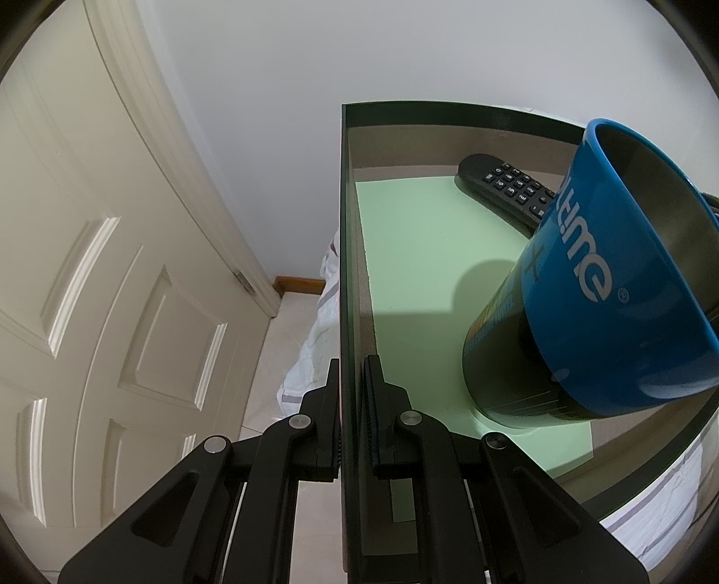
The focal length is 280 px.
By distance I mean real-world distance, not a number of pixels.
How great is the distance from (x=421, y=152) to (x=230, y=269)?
84.1 cm

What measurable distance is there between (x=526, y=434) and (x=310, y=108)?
65.8 centimetres

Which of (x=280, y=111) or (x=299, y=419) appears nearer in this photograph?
(x=299, y=419)

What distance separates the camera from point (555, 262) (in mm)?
49

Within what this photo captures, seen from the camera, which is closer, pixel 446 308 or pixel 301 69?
pixel 446 308

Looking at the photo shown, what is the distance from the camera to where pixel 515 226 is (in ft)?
0.592

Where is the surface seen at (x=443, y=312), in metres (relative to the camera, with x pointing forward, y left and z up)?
(0.165, -0.056, -0.008)

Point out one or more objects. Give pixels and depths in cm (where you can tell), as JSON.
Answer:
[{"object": "box", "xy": [348, 270]}, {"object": "green liner", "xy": [427, 252], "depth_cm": 18.4}, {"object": "blue mug", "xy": [602, 288]}]

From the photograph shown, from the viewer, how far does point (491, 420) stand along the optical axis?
125 millimetres

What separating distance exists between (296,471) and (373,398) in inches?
1.47

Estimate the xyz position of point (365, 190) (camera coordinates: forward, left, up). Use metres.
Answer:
(0.220, -0.010, 0.092)

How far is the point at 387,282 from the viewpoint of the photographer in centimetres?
17.8

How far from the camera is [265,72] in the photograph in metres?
0.413

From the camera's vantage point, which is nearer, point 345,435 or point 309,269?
point 345,435

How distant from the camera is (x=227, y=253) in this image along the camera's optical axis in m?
0.857

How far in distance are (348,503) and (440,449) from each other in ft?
0.118

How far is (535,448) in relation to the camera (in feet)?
0.374

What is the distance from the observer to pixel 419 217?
19.9cm
